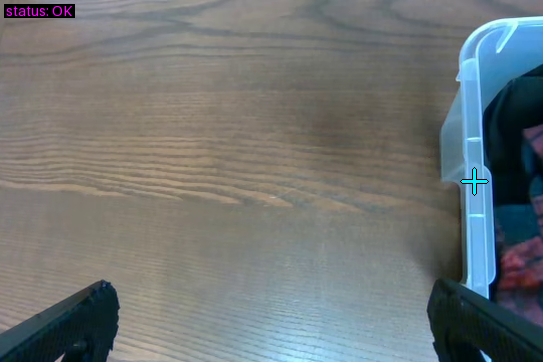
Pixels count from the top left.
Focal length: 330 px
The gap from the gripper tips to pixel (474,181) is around 17.7 cm.
